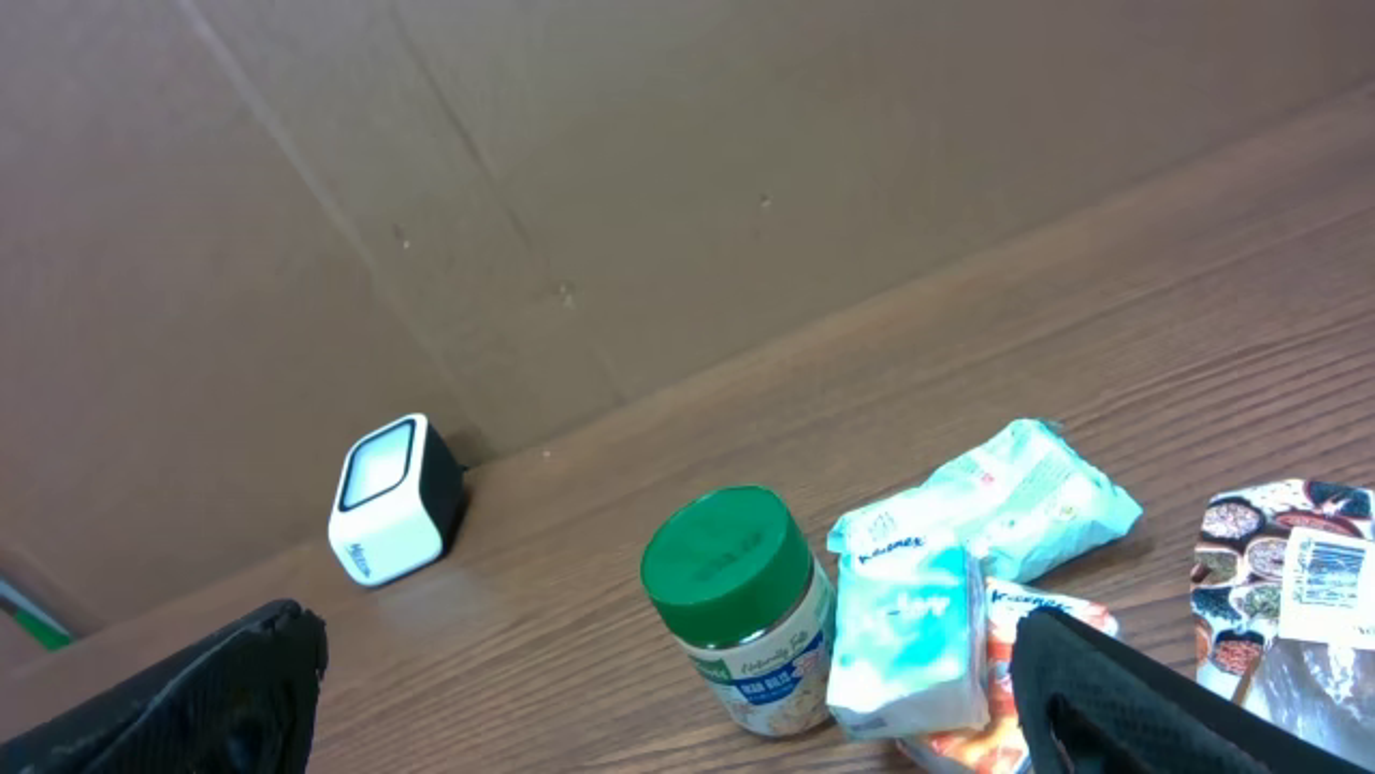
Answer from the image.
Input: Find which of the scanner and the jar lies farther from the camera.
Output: The scanner is further.
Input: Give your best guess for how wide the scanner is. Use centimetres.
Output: Something like 12.6 cm.
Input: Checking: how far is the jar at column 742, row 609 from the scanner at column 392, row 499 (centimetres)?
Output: Looks like 40.1 cm.
